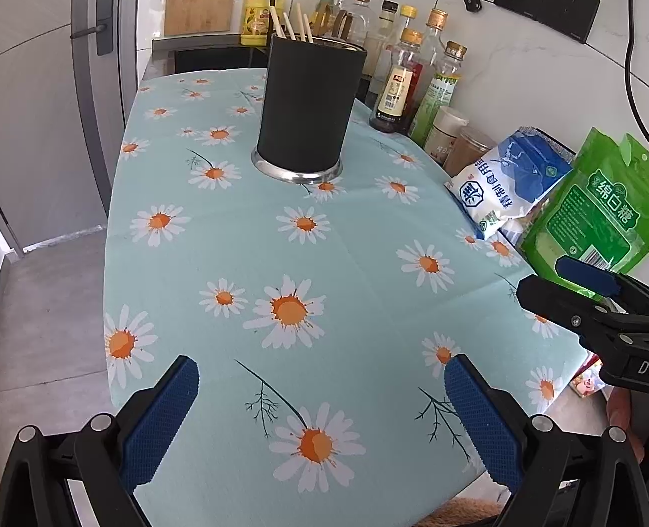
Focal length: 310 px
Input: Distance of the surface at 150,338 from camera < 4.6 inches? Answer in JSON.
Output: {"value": false}
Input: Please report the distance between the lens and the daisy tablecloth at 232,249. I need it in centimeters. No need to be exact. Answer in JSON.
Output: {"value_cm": 27}
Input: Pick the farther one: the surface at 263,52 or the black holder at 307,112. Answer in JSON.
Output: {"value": "surface at 263,52"}
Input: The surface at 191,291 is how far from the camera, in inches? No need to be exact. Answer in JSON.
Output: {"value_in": 9}
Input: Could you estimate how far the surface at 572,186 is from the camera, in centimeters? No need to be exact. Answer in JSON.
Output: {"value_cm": 29}
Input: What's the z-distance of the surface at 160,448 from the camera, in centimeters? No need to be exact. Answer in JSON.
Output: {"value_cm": 7}
